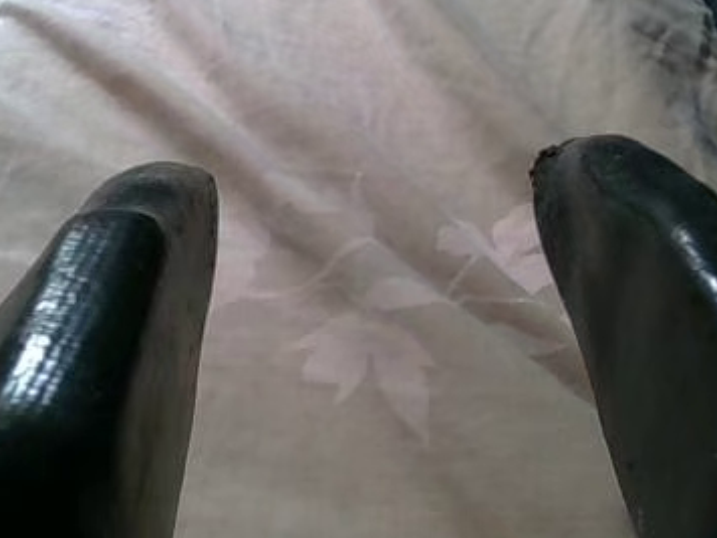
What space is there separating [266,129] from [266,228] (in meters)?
0.05

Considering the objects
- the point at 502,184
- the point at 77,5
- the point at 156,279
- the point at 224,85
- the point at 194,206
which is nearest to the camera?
the point at 156,279

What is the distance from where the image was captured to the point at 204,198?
101 millimetres

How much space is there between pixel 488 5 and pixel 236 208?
152mm

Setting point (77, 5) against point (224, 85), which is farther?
point (77, 5)

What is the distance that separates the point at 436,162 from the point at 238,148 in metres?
0.07

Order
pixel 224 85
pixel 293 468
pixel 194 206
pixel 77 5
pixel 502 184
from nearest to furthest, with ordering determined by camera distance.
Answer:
pixel 194 206 < pixel 293 468 < pixel 502 184 < pixel 224 85 < pixel 77 5

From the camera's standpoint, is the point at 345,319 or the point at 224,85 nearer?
the point at 345,319

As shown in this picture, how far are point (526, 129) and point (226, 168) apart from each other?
10.4cm

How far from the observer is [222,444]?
206mm

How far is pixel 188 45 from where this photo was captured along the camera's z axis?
328mm

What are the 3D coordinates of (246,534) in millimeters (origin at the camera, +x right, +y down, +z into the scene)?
(-26, 61, 190)

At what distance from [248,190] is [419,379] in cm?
9.2

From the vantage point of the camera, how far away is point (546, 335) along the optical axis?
8.48 inches

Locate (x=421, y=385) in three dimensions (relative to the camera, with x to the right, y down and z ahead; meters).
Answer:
(0.016, 0.030, 0.209)

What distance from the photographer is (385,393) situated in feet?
0.69

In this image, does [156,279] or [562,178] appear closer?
[156,279]

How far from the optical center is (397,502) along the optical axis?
7.51 inches

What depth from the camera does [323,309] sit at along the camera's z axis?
0.752 ft

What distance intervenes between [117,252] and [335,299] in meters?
0.16

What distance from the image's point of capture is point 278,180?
0.26 metres

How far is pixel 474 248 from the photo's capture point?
23.7 cm

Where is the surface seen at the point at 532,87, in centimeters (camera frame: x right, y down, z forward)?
(6.4, -6.8, 29.5)
